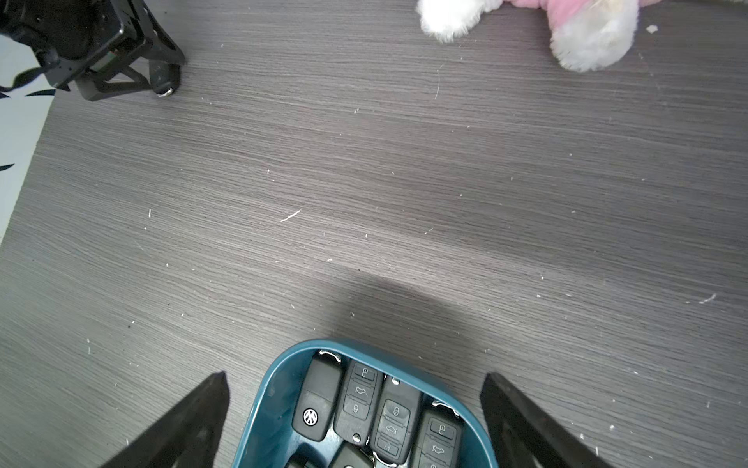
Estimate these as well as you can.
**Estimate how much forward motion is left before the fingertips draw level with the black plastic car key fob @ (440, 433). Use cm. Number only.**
5.1

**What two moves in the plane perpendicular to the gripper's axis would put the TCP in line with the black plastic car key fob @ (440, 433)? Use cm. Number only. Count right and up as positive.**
[+5.7, -12.2]

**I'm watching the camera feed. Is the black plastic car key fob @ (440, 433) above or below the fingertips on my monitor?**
below

